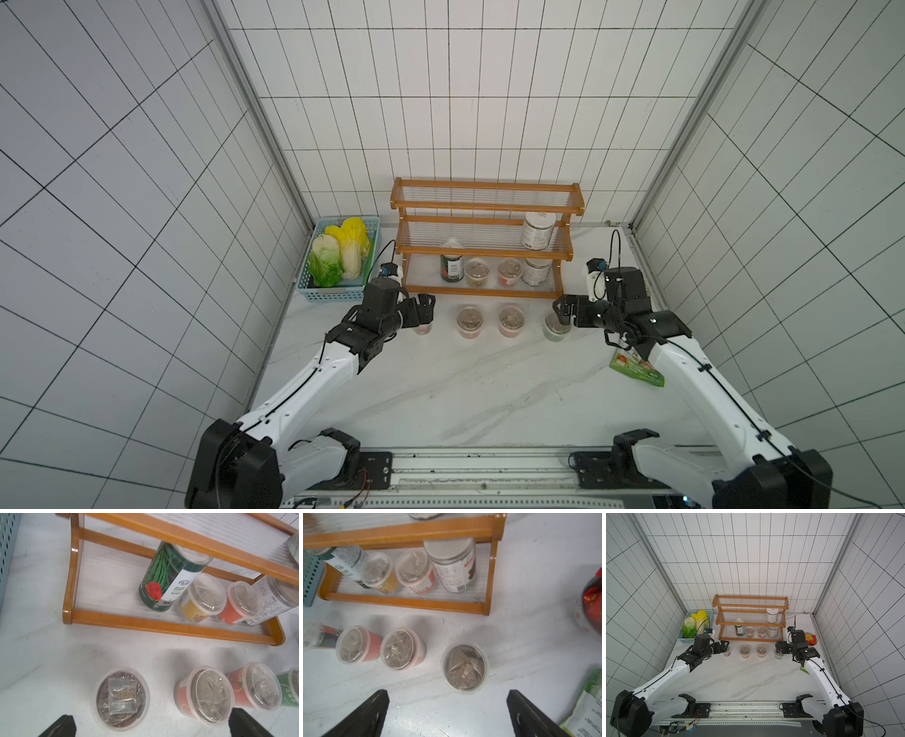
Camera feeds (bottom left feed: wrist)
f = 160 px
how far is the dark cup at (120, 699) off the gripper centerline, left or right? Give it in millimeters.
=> left: 23 millimeters
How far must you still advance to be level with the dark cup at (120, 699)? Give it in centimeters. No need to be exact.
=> 6 centimeters
